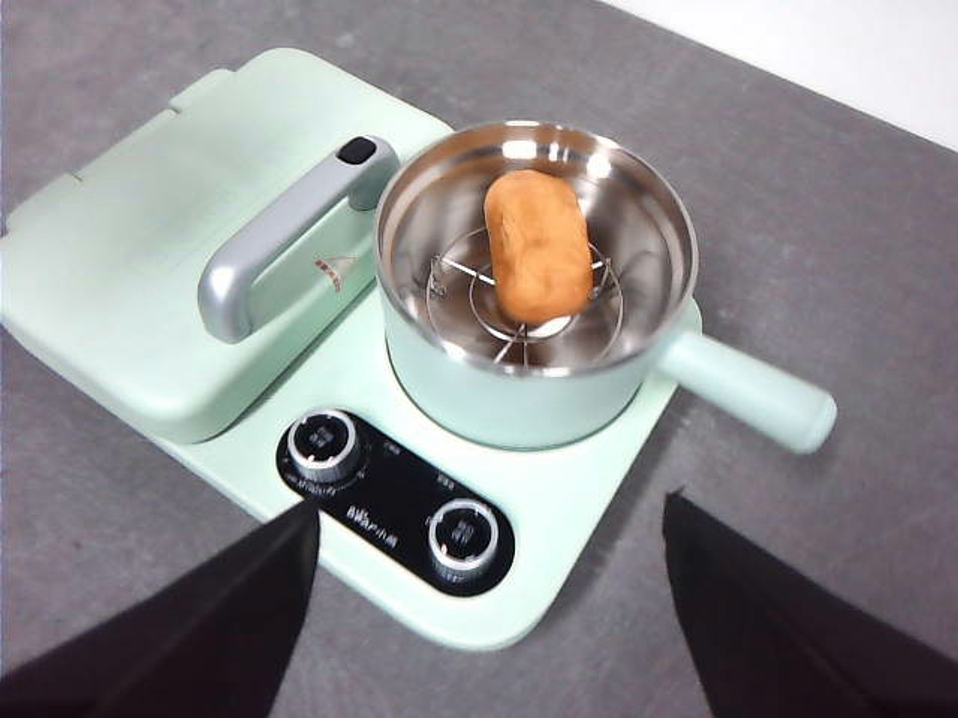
If the gripper kept going straight, would its path pass the small mint-green steamer at (533, 283) more than 50mm away? (Y/N) N
In terms of horizontal position, does the orange-brown potato at (536, 244) sit left of the gripper? (Y/N) N
